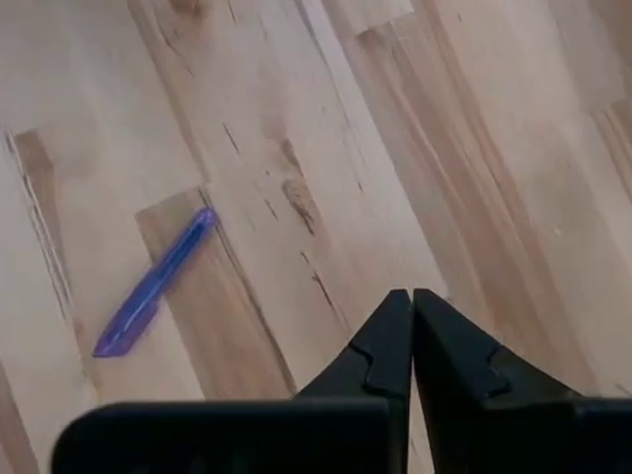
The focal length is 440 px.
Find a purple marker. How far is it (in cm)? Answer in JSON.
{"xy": [135, 313], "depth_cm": 21.1}
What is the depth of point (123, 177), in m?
0.223
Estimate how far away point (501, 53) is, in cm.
22.7
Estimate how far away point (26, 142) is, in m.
0.225
